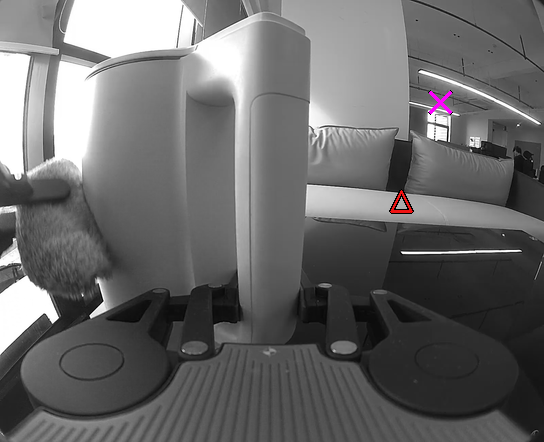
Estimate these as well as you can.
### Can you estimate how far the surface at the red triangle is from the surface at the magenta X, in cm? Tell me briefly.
Looks like 641 centimetres.

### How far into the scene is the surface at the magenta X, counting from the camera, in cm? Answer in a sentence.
The depth is 510 centimetres.

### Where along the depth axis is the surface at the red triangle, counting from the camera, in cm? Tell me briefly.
104 centimetres from the camera.

